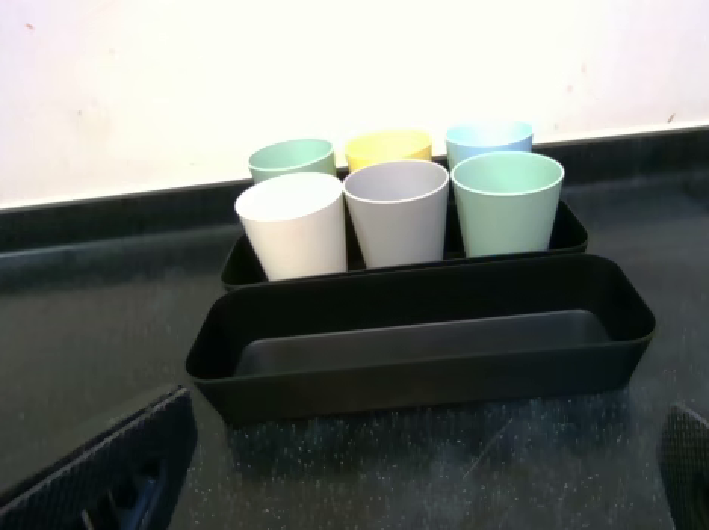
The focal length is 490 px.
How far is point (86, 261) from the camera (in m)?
0.465
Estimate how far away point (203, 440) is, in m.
0.279
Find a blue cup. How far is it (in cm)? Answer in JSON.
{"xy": [466, 135], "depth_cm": 41.4}
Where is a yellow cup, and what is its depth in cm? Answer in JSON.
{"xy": [383, 145], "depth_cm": 41.1}
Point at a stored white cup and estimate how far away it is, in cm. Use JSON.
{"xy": [295, 197], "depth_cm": 35.7}
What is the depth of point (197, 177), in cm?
46.9
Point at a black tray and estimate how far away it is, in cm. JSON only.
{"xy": [523, 326], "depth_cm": 32.8}
